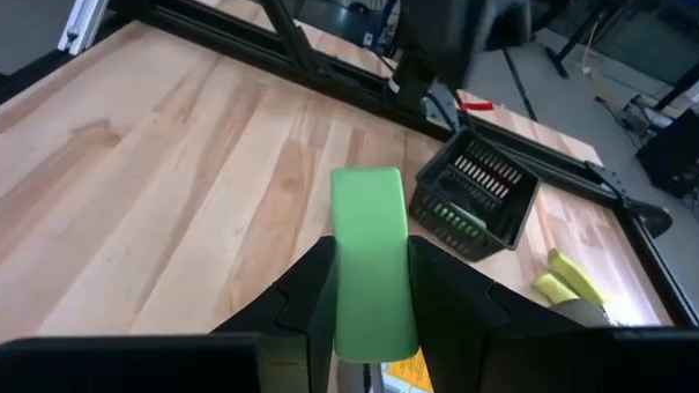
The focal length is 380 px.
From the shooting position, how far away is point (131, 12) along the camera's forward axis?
0.45 meters

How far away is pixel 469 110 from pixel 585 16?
4286 millimetres

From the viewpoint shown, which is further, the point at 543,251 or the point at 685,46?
the point at 685,46

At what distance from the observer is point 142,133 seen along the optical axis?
34.5 centimetres

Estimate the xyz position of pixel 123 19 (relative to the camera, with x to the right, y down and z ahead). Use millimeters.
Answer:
(-278, -218, 452)

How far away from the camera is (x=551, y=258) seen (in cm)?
42.5

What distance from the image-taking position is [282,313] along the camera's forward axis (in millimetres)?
64

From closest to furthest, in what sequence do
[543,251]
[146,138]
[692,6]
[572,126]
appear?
[146,138] < [543,251] < [572,126] < [692,6]

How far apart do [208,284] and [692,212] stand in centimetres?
367.9

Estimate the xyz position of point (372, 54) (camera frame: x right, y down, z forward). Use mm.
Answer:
(39, -242, 643)

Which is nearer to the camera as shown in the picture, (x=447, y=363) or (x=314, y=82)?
(x=447, y=363)

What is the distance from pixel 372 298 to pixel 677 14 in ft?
16.66

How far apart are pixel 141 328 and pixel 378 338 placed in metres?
0.21

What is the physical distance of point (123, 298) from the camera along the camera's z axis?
0.25 m

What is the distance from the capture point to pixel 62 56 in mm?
374

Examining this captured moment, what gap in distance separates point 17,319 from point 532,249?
466 mm

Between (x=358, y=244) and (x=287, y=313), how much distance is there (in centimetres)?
4.1

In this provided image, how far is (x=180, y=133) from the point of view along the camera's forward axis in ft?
1.19

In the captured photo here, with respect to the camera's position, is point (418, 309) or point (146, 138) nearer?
point (418, 309)

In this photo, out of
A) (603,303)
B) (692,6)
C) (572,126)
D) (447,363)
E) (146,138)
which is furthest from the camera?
(692,6)

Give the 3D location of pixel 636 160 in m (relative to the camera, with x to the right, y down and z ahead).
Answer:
(2.387, -0.303, 3.152)

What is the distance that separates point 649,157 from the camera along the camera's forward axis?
10.150ft

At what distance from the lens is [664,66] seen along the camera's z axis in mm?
3832
